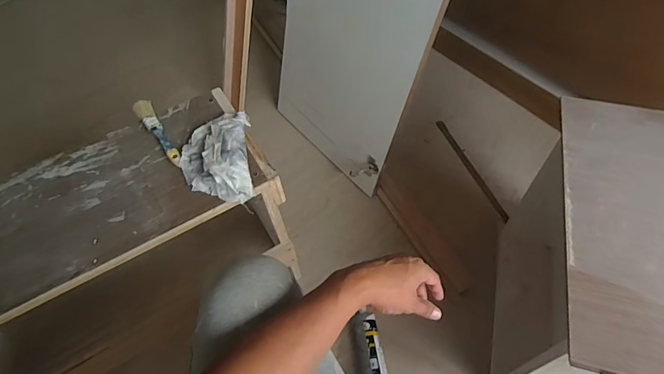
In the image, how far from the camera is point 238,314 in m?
0.48

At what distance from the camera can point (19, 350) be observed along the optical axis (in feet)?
2.51

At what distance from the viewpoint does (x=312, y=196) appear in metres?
1.18

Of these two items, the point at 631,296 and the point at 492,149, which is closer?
the point at 631,296

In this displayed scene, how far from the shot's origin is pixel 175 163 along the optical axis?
67.8 centimetres

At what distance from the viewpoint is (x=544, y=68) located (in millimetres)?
1081

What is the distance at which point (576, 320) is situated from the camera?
0.52m

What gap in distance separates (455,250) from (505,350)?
0.25 m

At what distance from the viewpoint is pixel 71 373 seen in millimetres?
723

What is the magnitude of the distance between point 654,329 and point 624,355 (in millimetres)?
55

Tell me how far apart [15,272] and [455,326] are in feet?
2.81

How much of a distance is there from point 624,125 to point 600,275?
302 mm

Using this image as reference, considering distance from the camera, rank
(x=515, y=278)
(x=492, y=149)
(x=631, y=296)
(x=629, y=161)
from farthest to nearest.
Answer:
(x=492, y=149)
(x=515, y=278)
(x=629, y=161)
(x=631, y=296)

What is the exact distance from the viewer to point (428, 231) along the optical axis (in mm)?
1056

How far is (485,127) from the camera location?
1335 millimetres

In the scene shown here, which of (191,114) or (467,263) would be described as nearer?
(191,114)

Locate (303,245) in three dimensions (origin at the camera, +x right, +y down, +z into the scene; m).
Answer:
(-0.074, 0.154, 1.074)

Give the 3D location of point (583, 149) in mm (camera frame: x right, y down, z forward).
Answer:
(410, -61, 668)

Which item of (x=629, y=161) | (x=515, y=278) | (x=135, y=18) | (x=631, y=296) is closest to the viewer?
(x=631, y=296)

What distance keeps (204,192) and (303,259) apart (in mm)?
440

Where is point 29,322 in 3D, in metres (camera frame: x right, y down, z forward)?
(-0.570, 0.256, 0.771)

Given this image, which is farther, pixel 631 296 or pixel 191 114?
pixel 191 114

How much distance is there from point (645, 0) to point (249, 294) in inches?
39.82
